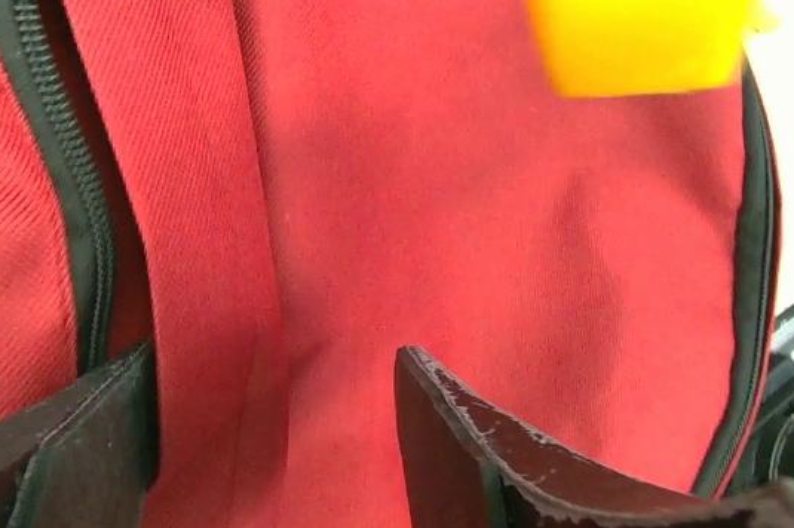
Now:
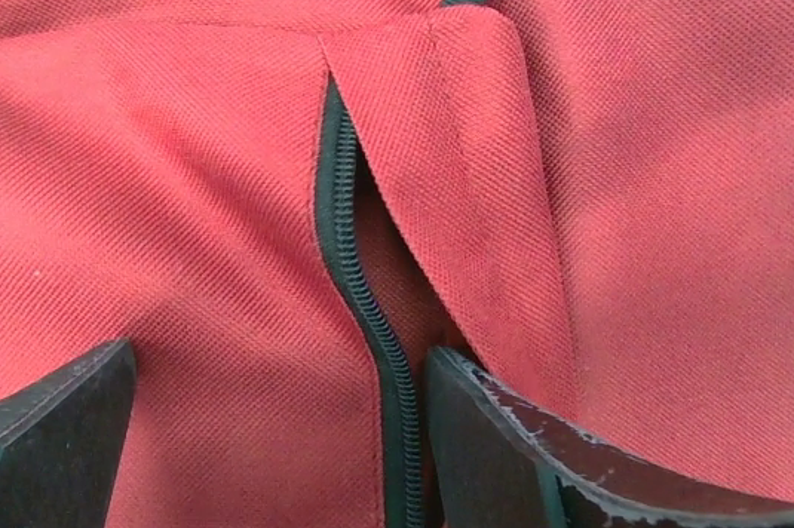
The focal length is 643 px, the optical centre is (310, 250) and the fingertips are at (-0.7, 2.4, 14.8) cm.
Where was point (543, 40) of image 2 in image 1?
out of view
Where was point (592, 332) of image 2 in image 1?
[283, 155]
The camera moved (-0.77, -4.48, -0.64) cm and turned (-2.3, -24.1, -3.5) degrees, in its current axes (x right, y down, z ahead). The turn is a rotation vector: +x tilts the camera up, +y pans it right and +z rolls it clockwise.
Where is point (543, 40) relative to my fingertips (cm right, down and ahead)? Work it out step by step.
In image 1: out of view, so can't triangulate
Depth by eye ≈ 15.1 cm
Right of the camera = (x - centre x) × depth / focal length = (543 - 310) × 15.1 / 643 = 5.5 cm
Down from the camera = (y - centre y) × depth / focal length = (40 - 250) × 15.1 / 643 = -4.9 cm
From the fingertips = (right, down, depth) - fingertips = (5.5, -4.9, 15.1) - (-0.7, 2.4, 14.8) = (6.2, -7.3, 0.3) cm
Between the fingers? no
